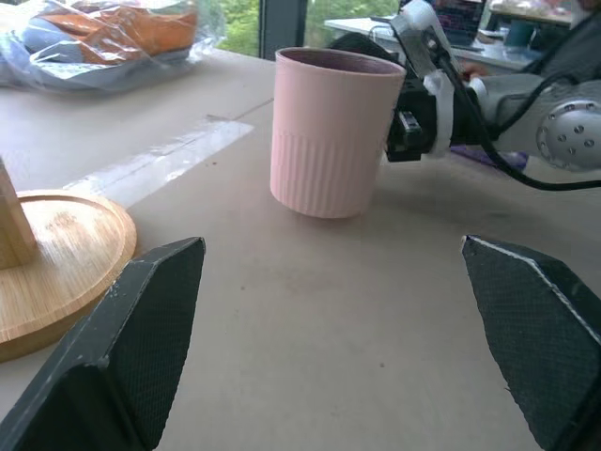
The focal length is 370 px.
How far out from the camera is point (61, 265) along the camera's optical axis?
0.655ft

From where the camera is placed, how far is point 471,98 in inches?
11.18

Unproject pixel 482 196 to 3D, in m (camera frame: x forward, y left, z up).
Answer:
(0.334, -0.165, 0.027)

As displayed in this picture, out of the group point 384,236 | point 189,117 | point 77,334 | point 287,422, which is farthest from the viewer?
point 189,117

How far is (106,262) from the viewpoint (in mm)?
205

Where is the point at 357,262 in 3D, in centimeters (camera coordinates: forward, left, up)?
(24.3, -3.7, -2.4)

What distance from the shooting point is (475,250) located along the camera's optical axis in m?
0.09

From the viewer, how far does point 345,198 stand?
0.25 meters

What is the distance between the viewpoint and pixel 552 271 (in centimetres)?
7.1

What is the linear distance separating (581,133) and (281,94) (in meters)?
0.22

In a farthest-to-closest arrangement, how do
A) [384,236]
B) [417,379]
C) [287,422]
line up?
[384,236] → [417,379] → [287,422]

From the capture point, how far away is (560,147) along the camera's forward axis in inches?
10.80

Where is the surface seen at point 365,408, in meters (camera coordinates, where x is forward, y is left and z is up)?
(0.164, -0.029, -0.081)

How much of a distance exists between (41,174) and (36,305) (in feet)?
0.51

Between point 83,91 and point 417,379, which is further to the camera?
point 83,91

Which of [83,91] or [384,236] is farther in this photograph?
[83,91]

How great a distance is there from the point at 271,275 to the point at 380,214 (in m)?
0.11

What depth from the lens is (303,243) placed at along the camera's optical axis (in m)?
0.25

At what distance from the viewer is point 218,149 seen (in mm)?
356

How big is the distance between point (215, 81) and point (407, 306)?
437 millimetres

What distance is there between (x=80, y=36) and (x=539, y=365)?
54.3cm

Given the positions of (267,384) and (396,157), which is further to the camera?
(396,157)

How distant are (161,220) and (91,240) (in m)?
0.05
